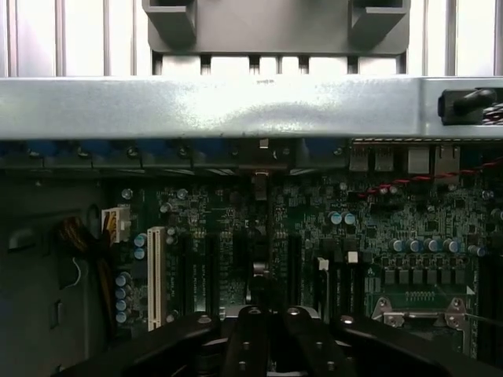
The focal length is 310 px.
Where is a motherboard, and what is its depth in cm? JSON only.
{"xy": [358, 239], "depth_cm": 23.2}
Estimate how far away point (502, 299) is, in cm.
22.8
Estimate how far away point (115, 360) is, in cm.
7.7
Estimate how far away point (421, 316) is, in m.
0.226
